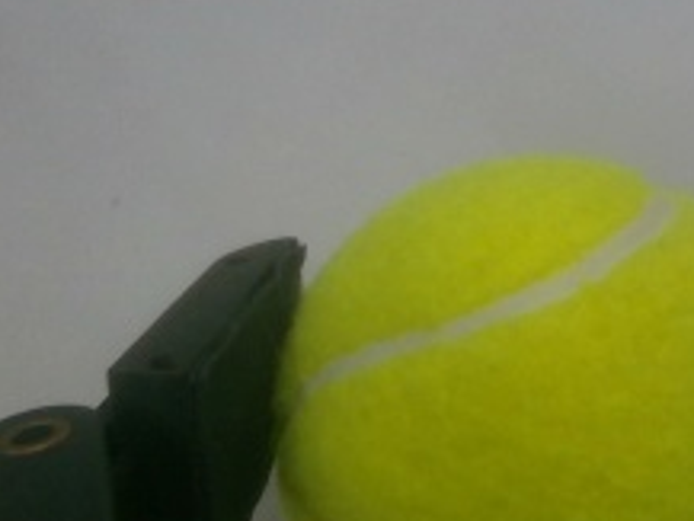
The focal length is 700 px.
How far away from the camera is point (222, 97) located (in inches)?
6.69

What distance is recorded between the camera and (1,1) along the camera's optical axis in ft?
0.63

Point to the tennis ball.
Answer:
(545,397)

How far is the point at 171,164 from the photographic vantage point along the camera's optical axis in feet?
0.53

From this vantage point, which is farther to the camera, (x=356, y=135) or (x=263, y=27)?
(x=263, y=27)

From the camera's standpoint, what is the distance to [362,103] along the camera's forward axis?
0.17 meters

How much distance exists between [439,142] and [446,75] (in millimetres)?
22

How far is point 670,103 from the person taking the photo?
16.0cm

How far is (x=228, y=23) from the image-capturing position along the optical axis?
0.18 meters

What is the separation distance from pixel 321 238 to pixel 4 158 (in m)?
0.07

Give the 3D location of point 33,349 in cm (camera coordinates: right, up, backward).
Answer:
(-5.6, -1.6, -13.9)

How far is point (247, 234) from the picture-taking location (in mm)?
149

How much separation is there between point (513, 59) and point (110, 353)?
0.11 metres

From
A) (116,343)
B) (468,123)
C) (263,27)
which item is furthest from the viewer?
(263,27)

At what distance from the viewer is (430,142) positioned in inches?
6.23

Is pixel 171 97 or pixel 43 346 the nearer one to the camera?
pixel 43 346

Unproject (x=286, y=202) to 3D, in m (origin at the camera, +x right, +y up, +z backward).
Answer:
(-0.012, 0.012, -0.152)

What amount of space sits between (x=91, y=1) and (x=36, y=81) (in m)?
0.03
